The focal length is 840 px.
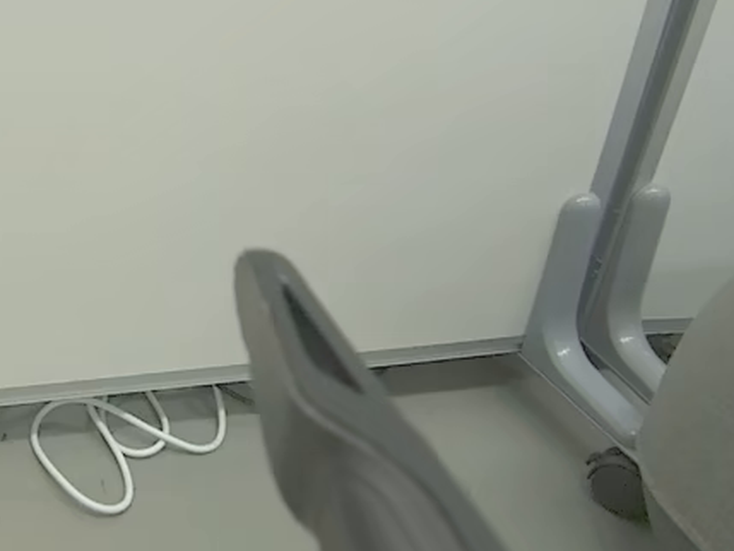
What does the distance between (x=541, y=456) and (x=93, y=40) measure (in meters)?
0.60

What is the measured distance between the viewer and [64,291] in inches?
27.08

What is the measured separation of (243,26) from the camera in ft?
2.10

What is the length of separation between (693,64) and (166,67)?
487mm

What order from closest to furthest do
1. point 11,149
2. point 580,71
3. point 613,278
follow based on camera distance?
1. point 11,149
2. point 580,71
3. point 613,278

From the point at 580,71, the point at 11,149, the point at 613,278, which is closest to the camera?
the point at 11,149

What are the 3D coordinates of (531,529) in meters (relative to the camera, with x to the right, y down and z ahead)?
(0.135, 0.221, 0.826)

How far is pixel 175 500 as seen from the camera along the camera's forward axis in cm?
75.7

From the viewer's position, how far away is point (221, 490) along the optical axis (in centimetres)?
78.2

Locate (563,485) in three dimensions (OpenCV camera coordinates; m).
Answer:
(0.172, 0.194, 0.884)

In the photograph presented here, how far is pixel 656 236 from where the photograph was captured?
3.104 ft

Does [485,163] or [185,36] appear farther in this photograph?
[485,163]

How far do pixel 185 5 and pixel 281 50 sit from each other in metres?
0.09

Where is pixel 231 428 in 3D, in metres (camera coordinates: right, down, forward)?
(-0.134, 0.154, 0.853)

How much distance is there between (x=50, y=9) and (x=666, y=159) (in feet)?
2.00

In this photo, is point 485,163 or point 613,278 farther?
point 613,278

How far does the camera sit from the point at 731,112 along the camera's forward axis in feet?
2.98

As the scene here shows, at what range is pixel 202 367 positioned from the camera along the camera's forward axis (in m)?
0.79

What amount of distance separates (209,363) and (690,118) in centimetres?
50.4

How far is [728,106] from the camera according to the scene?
90.6cm

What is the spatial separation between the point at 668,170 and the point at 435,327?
0.876ft

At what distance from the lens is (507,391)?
995 mm
